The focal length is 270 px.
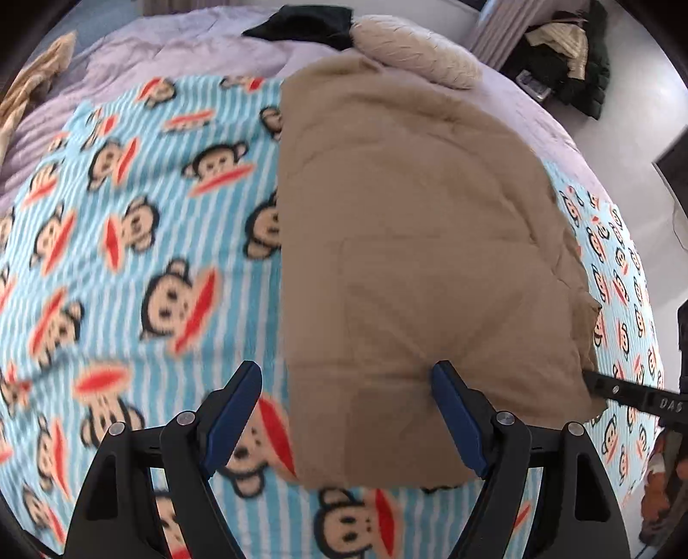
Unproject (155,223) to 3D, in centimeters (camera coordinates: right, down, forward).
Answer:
(-17.9, -6.6, 19.6)

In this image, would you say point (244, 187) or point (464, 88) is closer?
point (244, 187)

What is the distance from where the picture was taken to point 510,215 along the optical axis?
14.1 centimetres

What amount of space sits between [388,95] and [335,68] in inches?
2.77

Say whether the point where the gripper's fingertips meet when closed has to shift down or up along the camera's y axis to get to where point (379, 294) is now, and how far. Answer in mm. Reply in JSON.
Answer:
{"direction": "up", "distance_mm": 35}

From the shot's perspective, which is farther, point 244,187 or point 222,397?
point 244,187

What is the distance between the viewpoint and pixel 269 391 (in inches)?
6.79

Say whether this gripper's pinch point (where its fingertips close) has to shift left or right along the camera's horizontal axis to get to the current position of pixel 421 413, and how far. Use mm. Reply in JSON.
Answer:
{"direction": "right", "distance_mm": 32}

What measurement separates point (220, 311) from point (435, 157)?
0.18m

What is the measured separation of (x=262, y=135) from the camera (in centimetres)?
25.6

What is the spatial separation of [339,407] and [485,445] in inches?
2.51

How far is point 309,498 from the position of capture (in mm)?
147

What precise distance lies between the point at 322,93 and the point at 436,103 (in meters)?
0.10

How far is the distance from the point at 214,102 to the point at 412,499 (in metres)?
0.49

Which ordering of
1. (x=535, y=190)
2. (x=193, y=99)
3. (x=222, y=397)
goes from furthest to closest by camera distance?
(x=193, y=99) > (x=535, y=190) > (x=222, y=397)

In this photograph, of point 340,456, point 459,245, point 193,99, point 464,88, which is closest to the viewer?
point 340,456

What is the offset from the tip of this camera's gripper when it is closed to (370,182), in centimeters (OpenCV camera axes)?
(1.4, -9.6, 0.5)

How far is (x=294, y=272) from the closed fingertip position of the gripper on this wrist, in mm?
54

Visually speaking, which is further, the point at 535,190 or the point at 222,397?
the point at 535,190

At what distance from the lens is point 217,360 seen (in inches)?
6.69

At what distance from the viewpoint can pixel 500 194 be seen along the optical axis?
144 millimetres

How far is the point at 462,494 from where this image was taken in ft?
0.54

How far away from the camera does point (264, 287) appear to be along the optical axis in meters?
0.20

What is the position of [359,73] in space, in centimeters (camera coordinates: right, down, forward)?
(1.2, -19.7, 17.7)

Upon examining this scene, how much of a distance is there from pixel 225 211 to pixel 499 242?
21.8cm

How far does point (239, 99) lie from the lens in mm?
262

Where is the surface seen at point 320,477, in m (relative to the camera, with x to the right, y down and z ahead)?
(-0.013, 0.091, 0.109)
